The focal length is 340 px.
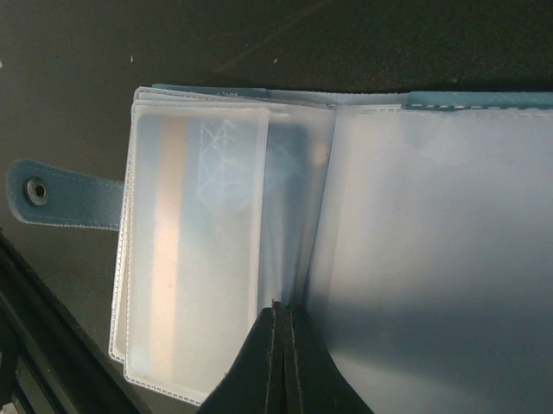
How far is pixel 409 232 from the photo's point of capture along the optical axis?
78mm

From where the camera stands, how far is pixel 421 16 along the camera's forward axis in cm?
8.0

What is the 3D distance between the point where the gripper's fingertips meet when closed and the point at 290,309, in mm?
9

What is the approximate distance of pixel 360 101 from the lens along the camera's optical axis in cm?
8.8

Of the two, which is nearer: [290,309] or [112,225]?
[290,309]

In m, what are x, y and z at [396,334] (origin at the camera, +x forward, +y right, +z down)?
(0.081, 0.030, 0.030)

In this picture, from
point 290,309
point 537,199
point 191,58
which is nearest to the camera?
point 537,199

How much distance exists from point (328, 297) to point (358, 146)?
4.0 centimetres

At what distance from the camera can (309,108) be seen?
0.090 metres

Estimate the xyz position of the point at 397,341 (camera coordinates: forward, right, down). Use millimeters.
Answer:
(81, 30, 32)

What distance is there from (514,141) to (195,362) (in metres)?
0.104

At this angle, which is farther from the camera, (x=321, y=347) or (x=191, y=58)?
(x=191, y=58)

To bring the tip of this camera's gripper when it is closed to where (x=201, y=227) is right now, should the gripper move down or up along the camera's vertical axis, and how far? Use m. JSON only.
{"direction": "up", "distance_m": 0.027}

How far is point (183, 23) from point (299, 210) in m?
0.089

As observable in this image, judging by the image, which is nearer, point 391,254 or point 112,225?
point 391,254

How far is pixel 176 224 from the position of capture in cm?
10.6

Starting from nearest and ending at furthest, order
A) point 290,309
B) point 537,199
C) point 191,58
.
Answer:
point 537,199
point 290,309
point 191,58

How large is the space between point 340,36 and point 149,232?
8.2 cm

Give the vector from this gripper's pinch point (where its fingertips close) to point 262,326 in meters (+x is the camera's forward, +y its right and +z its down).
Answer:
(-0.017, -0.005, -0.006)

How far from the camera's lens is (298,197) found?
0.299 feet

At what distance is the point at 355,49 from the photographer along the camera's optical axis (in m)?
0.090

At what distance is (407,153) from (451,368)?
0.050 m

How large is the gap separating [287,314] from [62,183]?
3.16 inches

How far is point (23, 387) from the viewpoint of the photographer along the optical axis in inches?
8.52

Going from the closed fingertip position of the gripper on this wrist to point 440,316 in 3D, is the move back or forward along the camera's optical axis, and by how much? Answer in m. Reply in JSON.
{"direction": "back", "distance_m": 0.020}

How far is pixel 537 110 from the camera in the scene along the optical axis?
6.7cm

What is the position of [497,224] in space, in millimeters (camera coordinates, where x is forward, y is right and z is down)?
(69, 46, 3)
